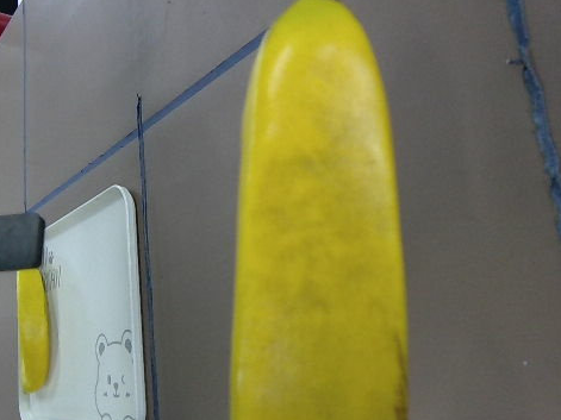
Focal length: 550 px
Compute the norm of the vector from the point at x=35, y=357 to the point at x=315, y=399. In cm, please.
~72.3 cm
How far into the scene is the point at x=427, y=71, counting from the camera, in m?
~0.321 m
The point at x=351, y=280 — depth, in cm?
~11.4 cm
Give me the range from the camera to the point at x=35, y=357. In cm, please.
~72.7 cm
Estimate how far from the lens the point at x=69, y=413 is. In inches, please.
~26.8 in
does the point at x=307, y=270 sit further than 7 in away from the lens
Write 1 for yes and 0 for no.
0
